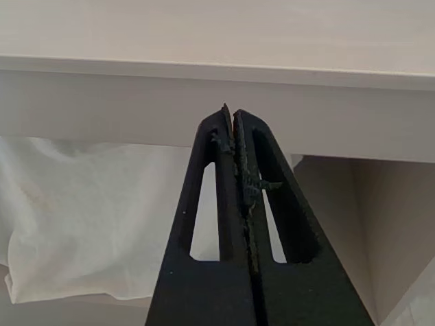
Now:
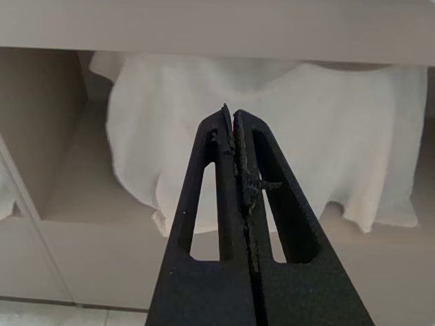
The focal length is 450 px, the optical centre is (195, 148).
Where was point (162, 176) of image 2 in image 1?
[12, 234]
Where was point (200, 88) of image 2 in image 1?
[22, 148]
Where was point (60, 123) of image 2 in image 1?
out of view
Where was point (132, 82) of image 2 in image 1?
out of view
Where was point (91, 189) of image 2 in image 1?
out of view
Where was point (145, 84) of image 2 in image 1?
out of view
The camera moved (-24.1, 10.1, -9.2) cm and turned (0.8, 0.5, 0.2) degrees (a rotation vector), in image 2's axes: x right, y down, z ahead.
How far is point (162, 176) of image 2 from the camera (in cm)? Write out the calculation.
Match in image 1: (12, 234)
Lens distortion: small
Without the rotation = (12, 234) rotated by (-0.8, -0.5, -0.2) degrees = (7, 242)
Disparity in x = 7 − 162 = -155 px
Pixels from centre = 7 − 195 = -188 px
Depth = (focal length × move right − pixels from centre × move ahead) / disparity = (450 × (-24.1) − (-188) × (-9.2)) / (-155) = (-10845 − 1729.6) / (-155) = -12574.6 / (-155) = 81.1 cm
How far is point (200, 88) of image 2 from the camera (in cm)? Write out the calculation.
Match in image 1: (22, 148)
Lens distortion: small
Without the rotation = (22, 148) rotated by (-0.8, -0.5, -0.2) degrees = (17, 155)
Disparity in x = 17 − 200 = -183 px
Pixels from centre = 17 − 195 = -178 px
Depth = (focal length × move right − pixels from centre × move ahead) / disparity = (450 × (-24.1) − (-178) × (-9.2)) / (-183) = (-10845 − 1637.6) / (-183) = -12482.6 / (-183) = 68.2 cm
